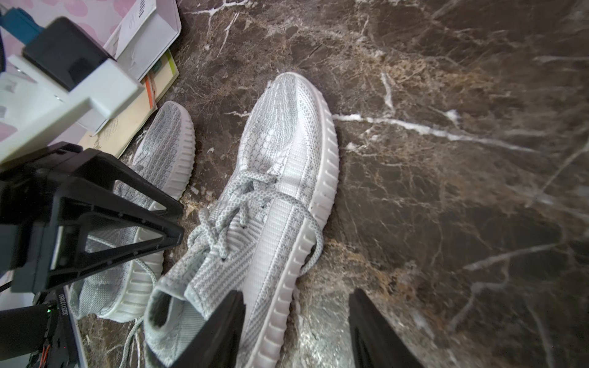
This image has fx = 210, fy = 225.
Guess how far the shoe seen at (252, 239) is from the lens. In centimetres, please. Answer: 14.0 cm
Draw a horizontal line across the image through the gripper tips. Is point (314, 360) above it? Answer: no
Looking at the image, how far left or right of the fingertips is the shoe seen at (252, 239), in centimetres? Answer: 2.8 cm to the left
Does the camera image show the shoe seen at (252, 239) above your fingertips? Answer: yes
